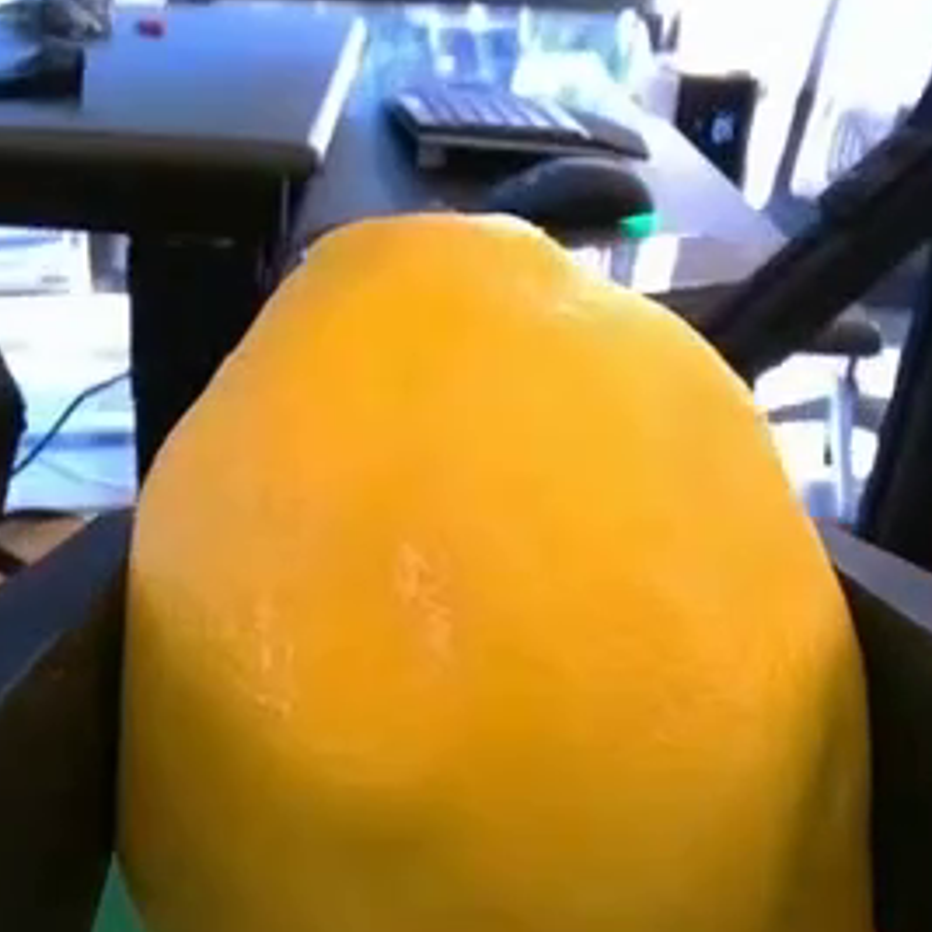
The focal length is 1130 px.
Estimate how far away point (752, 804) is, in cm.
7.2
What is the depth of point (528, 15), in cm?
312.6
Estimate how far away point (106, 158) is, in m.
0.596
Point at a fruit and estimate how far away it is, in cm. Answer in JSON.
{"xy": [497, 696], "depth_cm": 7.1}
